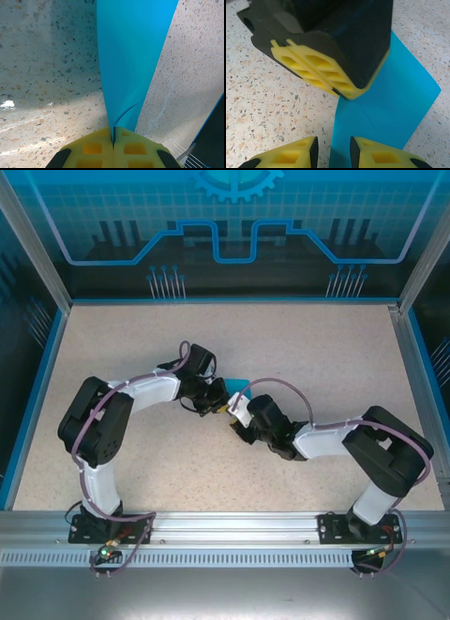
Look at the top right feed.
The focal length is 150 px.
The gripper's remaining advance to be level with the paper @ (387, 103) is 5.9 cm.
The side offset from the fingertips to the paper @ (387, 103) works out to 5.5 cm right.
